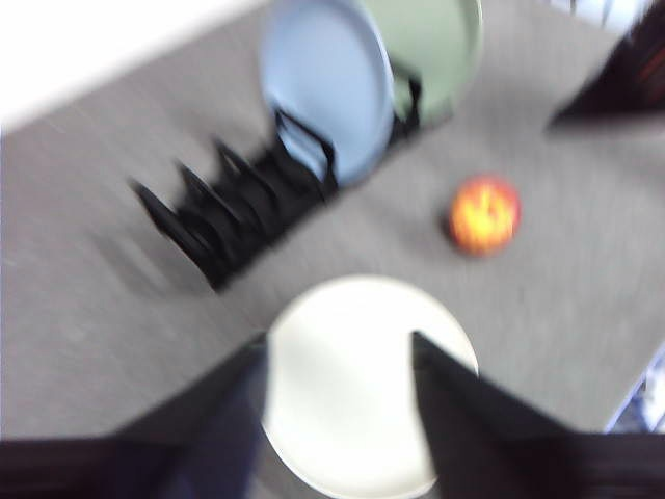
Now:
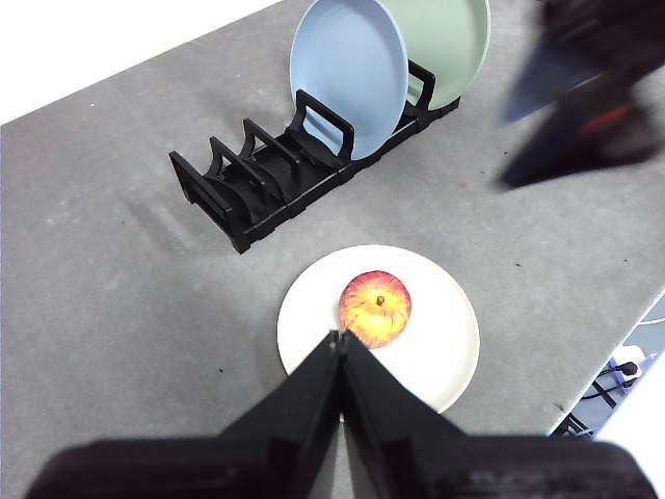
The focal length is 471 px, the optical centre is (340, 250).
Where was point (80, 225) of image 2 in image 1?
[43, 266]
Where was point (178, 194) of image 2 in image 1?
[148, 227]
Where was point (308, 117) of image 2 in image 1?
[288, 135]
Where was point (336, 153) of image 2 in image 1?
[320, 178]
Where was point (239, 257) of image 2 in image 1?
[216, 297]
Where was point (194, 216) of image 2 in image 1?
[166, 251]
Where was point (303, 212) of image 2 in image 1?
[285, 243]
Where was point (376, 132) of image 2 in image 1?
[363, 151]
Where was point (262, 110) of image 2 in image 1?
[239, 126]
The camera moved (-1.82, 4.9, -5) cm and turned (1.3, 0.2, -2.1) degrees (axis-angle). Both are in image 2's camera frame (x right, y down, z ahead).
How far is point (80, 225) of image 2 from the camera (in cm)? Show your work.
In image 1: (43, 266)
Lens distortion: small
Without the rotation = (43, 266) rotated by (-1.3, -0.2, 2.1) degrees = (40, 266)
Parallax in y = 266 - 225 = 41 px
Pixels from centre = 266 - 250 = 16 px
Depth = (focal length * move down - pixels from centre * move ahead) / parallax = (471 * 4.9 - 16 * (-5)) / 41 = (2307.9 - (-80)) / 41 = 2387.9 / 41 = 58.2 cm
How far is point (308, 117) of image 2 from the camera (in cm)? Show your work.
In image 1: (288, 135)
Lens distortion: small
Without the rotation = (288, 135) rotated by (-1.3, -0.2, 2.1) degrees = (291, 144)
Parallax in y = 144 - 117 = 27 px
Pixels from centre = 144 - 250 = -106 px
Depth = (focal length * move down - pixels from centre * move ahead) / parallax = (471 * 4.9 - (-106) * (-5)) / 27 = (2307.9 - 530) / 27 = 1777.9 / 27 = 65.8 cm
